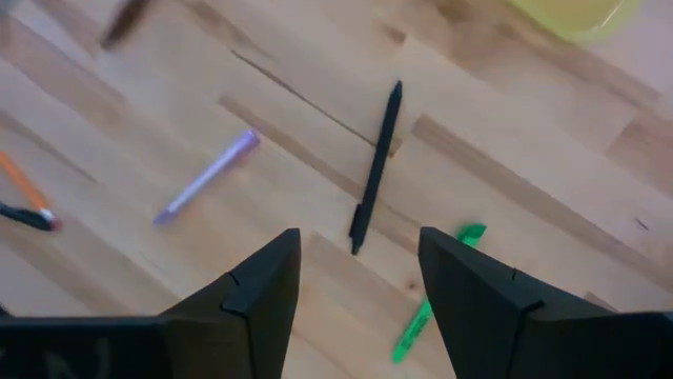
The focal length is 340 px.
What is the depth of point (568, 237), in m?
0.261
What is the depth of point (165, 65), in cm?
30.8
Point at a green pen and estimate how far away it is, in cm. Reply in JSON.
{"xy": [414, 330], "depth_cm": 28.5}
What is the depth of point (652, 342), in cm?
3.9
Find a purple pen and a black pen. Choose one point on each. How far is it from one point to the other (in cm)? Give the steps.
Purple pen: at (206, 176), depth ≈ 30.6 cm
Black pen: at (376, 166), depth ≈ 28.1 cm
Difference in the image plane ≈ 14.9 cm
Depth difference = 30.6 - 28.1 = 2.5 cm
Total distance = √(difference in the image plane² + depth difference²) = √(14.9² + 2.5²) = 15.1 cm
